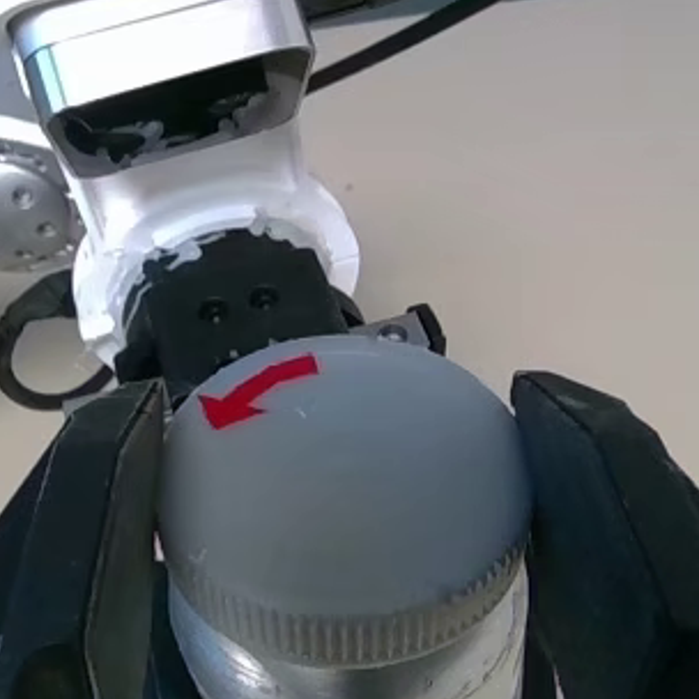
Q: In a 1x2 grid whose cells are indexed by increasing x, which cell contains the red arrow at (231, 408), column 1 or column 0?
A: Column 0.
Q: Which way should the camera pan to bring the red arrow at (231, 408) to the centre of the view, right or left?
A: Left.
